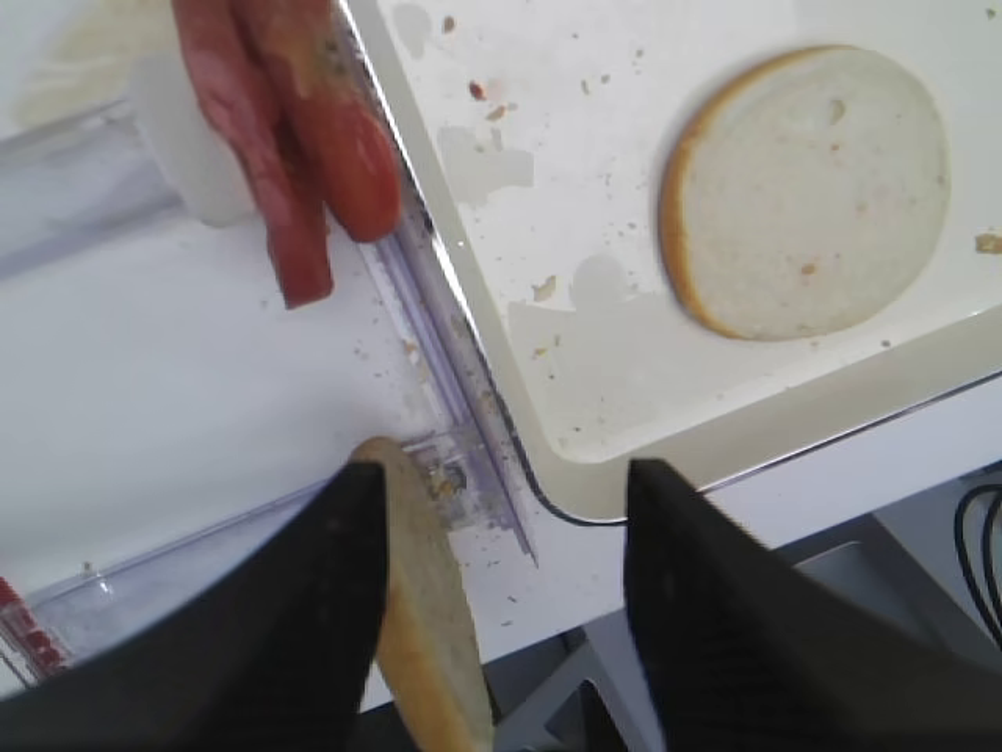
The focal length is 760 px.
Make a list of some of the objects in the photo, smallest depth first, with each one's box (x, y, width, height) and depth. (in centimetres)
- red sausage: [232, 0, 169, 241]; 17.8 cm
- bread slice: [352, 439, 141, 313]; 18.3 cm
- clear plastic container: [0, 102, 534, 581]; 22.0 cm
- white tray: [348, 0, 654, 520]; 23.5 cm
- bread slice: [659, 47, 291, 293]; 25.0 cm

